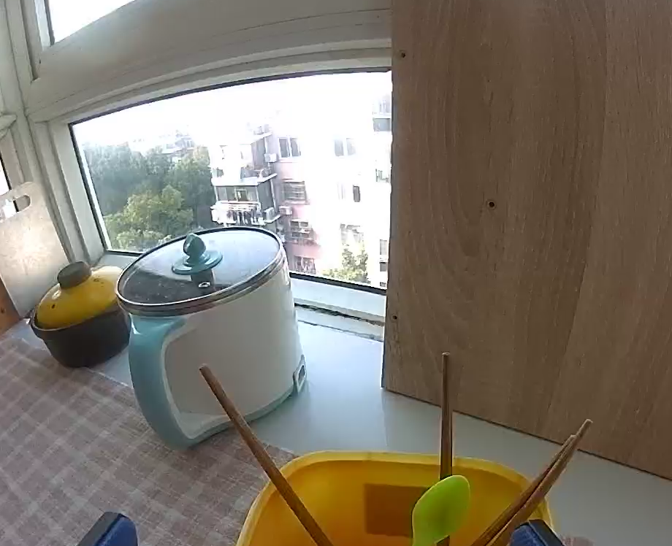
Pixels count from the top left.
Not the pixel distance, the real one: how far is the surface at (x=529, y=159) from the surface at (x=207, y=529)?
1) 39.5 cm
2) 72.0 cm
1)
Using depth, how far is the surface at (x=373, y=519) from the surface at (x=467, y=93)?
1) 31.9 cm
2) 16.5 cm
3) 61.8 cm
1)
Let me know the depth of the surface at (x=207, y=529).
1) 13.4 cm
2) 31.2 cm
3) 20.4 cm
2)
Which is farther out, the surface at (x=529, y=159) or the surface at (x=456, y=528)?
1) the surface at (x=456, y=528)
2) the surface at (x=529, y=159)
2)
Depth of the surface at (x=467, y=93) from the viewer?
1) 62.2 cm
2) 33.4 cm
2)
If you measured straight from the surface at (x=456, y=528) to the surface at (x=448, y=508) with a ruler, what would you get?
1.3 cm
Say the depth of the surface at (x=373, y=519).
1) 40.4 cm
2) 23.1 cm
2)
